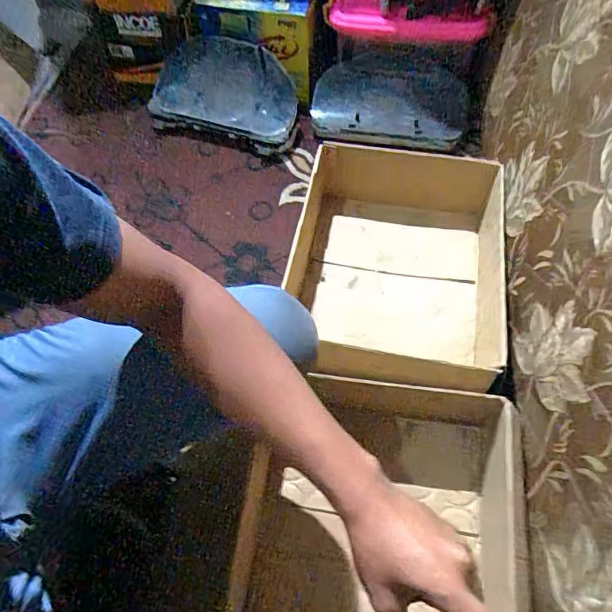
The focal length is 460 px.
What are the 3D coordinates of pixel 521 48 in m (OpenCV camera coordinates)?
(0.392, -0.468, 0.832)

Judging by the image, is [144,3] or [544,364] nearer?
[544,364]

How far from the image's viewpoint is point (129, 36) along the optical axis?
1.081 m

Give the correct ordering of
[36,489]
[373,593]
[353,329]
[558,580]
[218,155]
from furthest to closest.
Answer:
[218,155]
[353,329]
[558,580]
[36,489]
[373,593]

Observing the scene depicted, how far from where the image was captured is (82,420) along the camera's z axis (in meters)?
0.474

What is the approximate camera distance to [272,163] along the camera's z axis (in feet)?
3.504

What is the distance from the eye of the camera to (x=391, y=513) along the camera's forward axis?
14.17 inches

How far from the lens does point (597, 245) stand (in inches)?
22.43

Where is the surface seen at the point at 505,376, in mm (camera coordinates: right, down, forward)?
(278, 99, 639)

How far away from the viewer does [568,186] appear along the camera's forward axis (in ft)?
2.104

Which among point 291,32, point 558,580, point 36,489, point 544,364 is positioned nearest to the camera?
point 36,489

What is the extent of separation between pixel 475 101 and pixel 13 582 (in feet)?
3.470

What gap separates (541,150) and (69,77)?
3.729 feet

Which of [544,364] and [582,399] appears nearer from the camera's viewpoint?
[582,399]

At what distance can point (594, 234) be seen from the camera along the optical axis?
1.905ft

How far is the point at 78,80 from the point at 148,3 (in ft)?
0.975

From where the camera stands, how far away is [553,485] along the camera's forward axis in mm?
609

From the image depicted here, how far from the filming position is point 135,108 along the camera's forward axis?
1.130 m

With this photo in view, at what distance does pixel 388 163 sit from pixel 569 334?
19.05 inches

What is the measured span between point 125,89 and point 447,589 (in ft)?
4.116

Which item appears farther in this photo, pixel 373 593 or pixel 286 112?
pixel 286 112

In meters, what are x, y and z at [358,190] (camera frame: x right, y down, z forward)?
(0.113, -0.246, 0.976)

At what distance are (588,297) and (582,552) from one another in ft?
0.989
